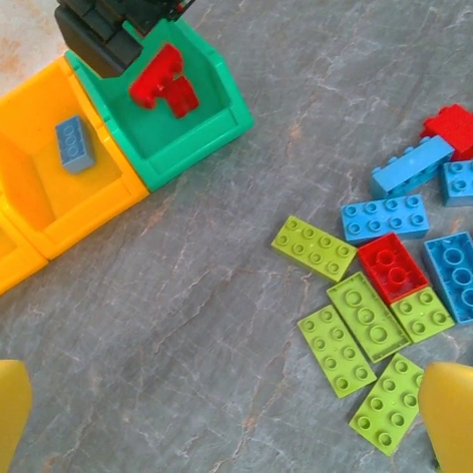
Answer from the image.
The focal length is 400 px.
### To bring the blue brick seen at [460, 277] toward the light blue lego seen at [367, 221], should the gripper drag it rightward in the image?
No.

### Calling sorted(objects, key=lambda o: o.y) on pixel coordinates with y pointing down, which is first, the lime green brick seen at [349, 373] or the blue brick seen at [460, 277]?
The blue brick.

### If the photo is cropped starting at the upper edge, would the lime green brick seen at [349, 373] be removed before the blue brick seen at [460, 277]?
No.

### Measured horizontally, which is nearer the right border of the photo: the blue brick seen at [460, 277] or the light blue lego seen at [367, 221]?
The blue brick.

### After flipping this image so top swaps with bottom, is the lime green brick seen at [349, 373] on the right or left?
Right.

